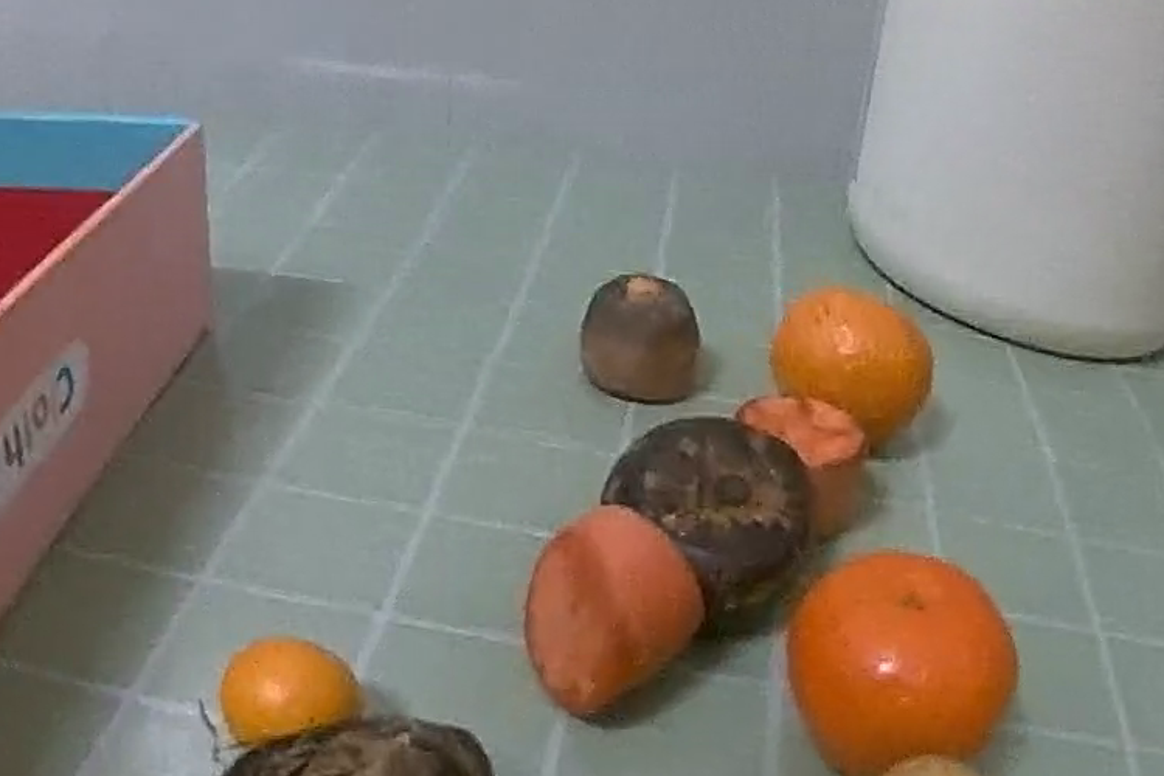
Question: Measure the width of the dark brown round fruit at (638, 325) from the image. [centimetres] Digits only.
Answer: 3.0

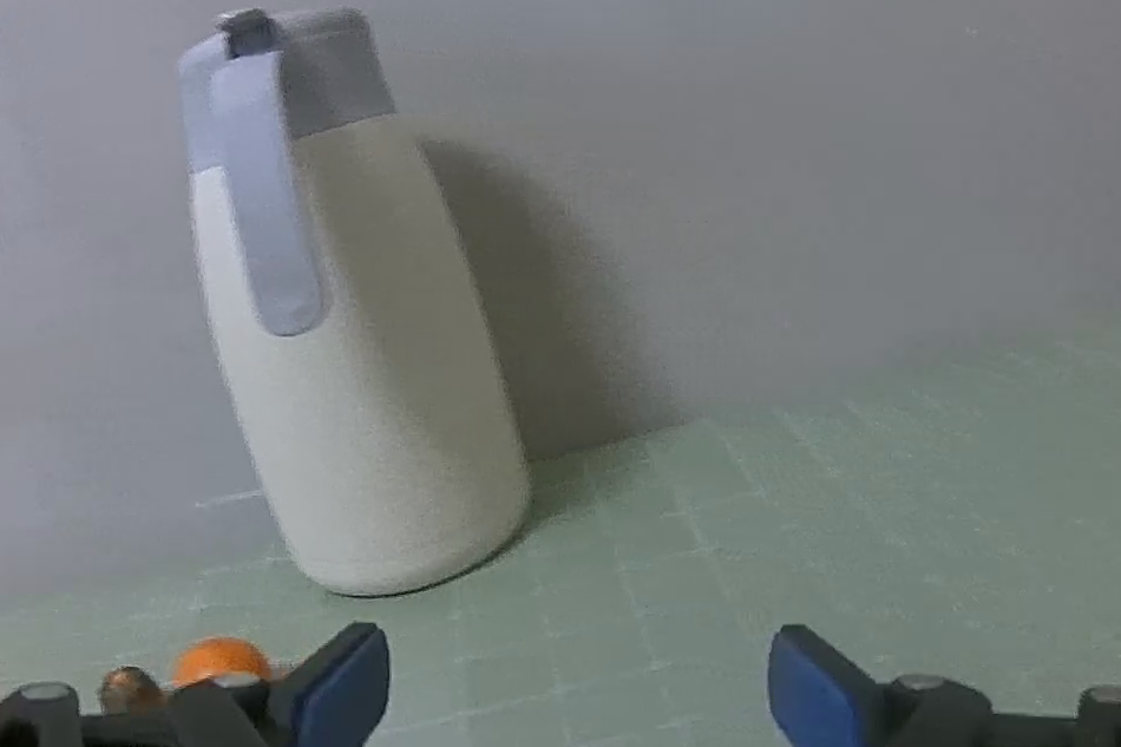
Question: Measure the width of the white jug from the image. [centimetres] Digits only.
Answer: 12.2

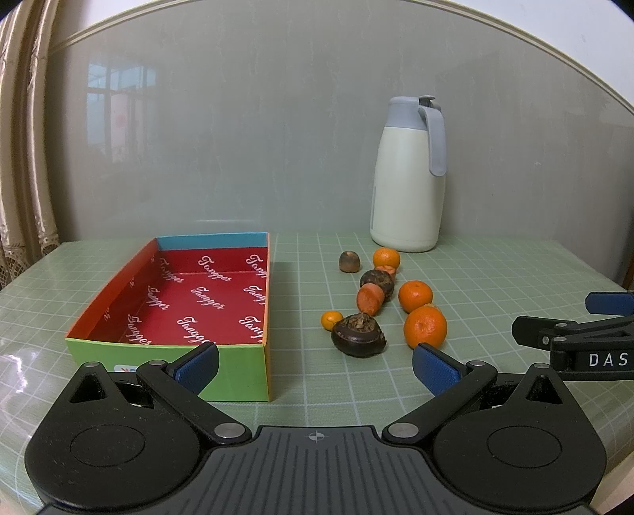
Question: Measure the width of the dark wrinkled fruit at (357, 335) from the image. [centimetres] Digits only.
Answer: 4.4

